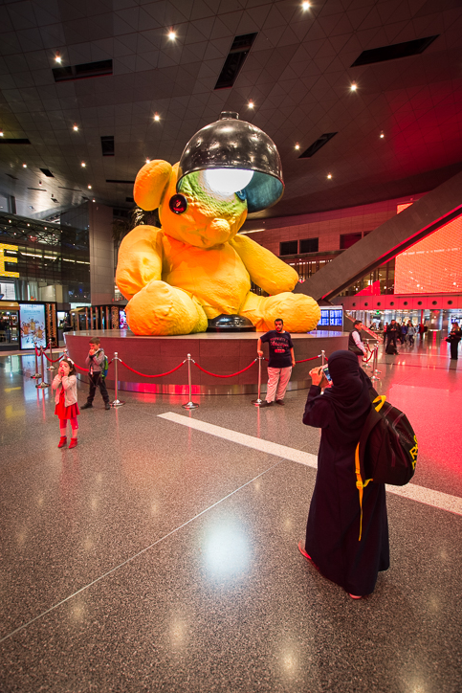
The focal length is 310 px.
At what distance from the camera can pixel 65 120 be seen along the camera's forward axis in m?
11.7

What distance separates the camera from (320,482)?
1.66m

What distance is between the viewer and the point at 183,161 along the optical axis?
14.3ft

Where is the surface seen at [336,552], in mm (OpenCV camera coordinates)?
(556, 1090, 1626)

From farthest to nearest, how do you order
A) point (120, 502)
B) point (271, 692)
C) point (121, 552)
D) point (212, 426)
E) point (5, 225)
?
point (5, 225) → point (212, 426) → point (120, 502) → point (121, 552) → point (271, 692)

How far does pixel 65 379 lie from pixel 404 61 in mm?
12199

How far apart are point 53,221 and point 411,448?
1259 inches

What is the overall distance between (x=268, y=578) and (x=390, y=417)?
1127mm

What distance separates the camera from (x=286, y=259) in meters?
23.2

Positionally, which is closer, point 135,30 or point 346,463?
point 346,463

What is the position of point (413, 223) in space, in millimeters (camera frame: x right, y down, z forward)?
(7796, -5244, 13182)

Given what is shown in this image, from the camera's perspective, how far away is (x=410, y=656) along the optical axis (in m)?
1.31

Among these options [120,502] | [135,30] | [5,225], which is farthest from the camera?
[5,225]

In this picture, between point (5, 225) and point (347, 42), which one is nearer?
point (347, 42)

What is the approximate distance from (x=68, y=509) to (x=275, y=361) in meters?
3.42

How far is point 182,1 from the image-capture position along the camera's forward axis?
709cm

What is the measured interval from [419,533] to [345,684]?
3.96ft

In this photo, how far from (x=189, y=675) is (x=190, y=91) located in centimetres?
1306

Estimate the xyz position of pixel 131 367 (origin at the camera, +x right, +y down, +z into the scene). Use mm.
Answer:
(-1942, 402, 6004)

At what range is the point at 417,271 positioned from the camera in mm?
21605

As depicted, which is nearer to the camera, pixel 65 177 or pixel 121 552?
pixel 121 552

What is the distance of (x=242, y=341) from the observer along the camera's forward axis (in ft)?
18.3

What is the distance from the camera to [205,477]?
2861mm
